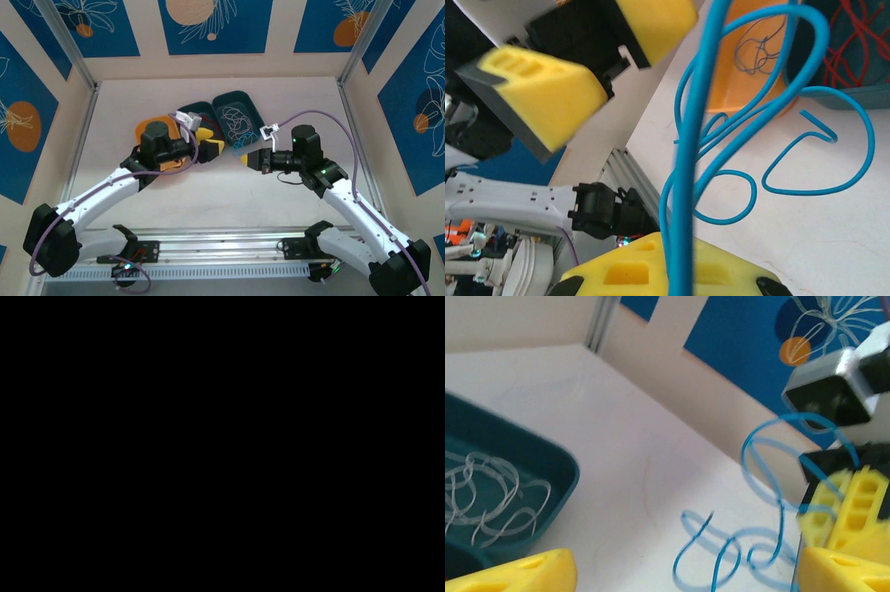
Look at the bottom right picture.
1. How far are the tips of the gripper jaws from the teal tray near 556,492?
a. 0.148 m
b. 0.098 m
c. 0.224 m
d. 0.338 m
d
